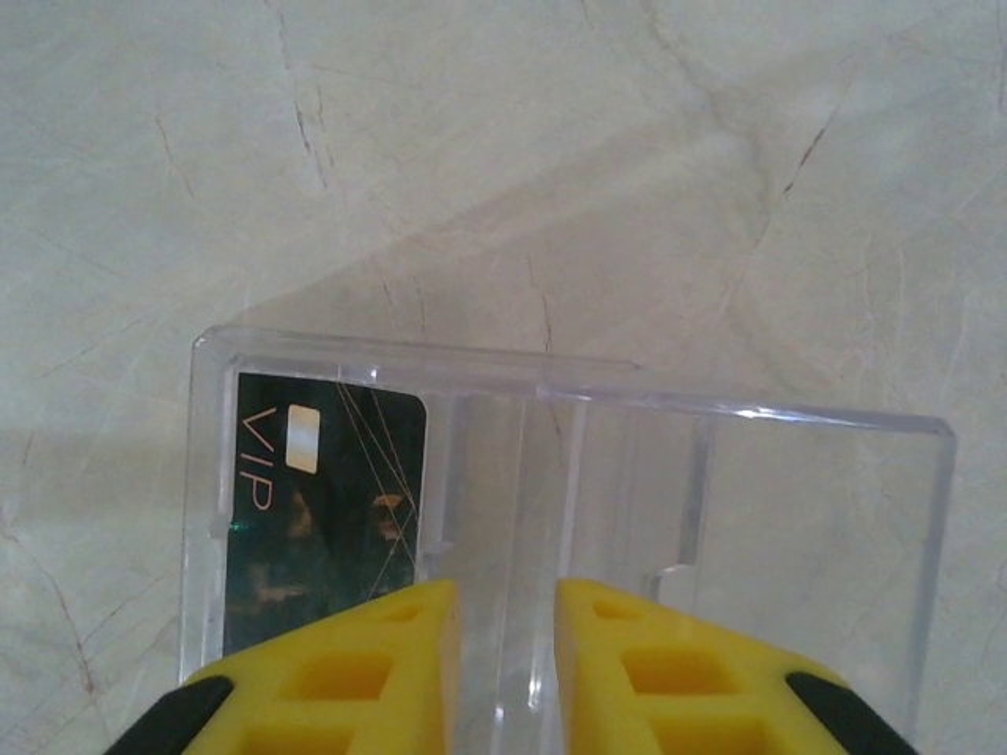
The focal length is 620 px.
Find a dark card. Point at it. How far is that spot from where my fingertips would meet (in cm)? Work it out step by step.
Where the fingertips would meet: at (506, 612), depth ≈ 9.3 cm
Dark card: at (299, 471), depth ≈ 11.6 cm
Forward = object depth − fingertip depth = 11.6 − 9.3 = 2.3 cm
Right of the fingertips ≈ -3.8 cm
Down from the fingertips ≈ -1.8 cm
Straight-line distance = √(forward² + right² + down²) = √(2.3² + (-3.8)² + (-1.8)²) = 4.8 cm
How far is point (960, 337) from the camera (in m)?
0.153
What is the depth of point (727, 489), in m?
0.148
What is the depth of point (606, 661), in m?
0.066
